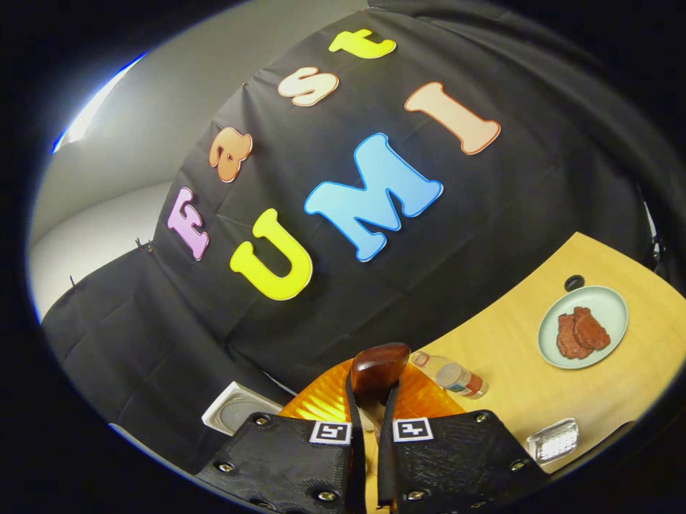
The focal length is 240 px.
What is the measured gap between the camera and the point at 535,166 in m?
0.441

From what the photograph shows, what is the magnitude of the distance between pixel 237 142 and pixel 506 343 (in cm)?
112.3

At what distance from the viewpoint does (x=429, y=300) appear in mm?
682

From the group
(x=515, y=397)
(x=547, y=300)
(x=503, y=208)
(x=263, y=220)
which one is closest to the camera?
(x=515, y=397)

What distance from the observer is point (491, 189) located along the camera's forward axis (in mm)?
525

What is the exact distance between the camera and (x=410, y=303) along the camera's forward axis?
704 millimetres

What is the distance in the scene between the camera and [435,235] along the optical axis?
0.623m

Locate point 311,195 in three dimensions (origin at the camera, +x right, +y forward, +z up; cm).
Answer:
(-10.1, 70.0, 21.9)

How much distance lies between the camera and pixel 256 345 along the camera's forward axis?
920 mm

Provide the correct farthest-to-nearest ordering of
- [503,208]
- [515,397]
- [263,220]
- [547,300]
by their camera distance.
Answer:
[263,220] > [503,208] > [547,300] > [515,397]

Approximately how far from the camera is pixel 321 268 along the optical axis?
2.486ft

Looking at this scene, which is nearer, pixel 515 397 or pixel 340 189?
pixel 515 397

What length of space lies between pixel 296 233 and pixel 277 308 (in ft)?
1.108

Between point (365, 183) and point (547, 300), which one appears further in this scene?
point (365, 183)

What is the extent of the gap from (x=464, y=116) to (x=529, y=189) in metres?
0.310

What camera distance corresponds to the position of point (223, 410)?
0.445 meters

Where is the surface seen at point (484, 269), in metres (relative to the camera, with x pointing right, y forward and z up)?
(0.423, 0.599, -0.042)

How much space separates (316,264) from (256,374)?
0.721 meters

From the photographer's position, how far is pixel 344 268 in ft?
2.417

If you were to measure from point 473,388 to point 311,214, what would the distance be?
68.7 centimetres

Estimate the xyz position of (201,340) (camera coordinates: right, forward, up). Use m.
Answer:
(-0.716, 0.910, -0.453)

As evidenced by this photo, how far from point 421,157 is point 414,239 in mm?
276

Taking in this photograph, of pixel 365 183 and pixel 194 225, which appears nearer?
pixel 365 183
